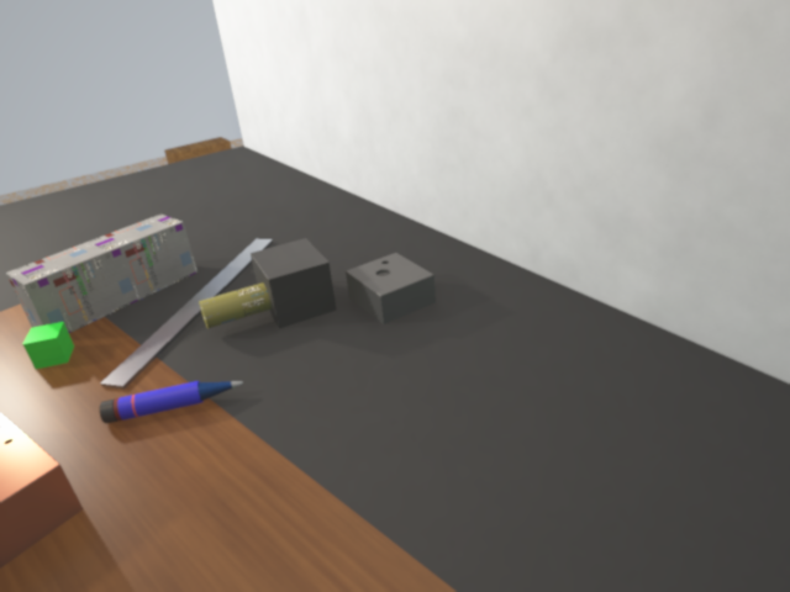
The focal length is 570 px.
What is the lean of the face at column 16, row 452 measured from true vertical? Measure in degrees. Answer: 90
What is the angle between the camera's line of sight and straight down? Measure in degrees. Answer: 60
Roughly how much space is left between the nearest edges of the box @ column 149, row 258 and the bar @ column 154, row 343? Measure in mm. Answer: 31
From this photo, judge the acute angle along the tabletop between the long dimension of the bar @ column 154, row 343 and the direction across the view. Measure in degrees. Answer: 75
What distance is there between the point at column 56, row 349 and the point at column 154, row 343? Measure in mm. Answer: 80
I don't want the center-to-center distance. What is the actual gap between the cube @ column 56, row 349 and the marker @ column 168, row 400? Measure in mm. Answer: 101
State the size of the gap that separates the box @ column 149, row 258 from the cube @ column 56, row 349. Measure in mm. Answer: 16
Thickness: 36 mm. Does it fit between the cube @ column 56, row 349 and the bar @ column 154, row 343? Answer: yes
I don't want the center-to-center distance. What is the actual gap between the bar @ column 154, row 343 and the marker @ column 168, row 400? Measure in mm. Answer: 28
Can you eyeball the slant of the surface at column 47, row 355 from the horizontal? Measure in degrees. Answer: 90
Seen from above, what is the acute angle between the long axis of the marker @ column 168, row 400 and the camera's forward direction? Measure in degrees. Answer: 78
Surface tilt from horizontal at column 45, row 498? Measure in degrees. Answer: 90
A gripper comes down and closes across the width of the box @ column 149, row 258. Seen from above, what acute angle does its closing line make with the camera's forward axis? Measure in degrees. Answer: 50
